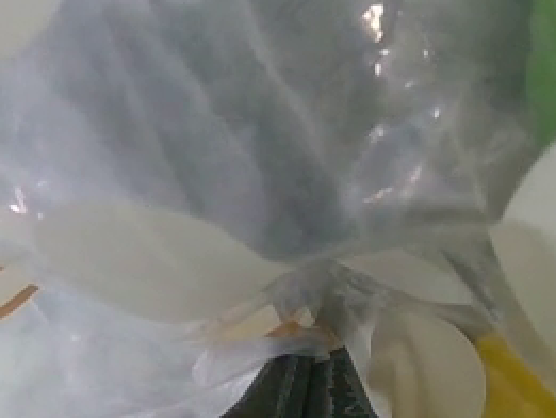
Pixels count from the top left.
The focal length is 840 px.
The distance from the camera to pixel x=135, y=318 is 14.2 centimetres.
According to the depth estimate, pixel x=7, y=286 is 14.1 centimetres from the camera.
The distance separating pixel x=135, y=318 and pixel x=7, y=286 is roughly 2.1 centimetres.
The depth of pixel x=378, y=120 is 12.4 centimetres.
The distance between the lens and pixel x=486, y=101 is 12.2 centimetres.
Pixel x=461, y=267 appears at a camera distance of 13.1 centimetres.
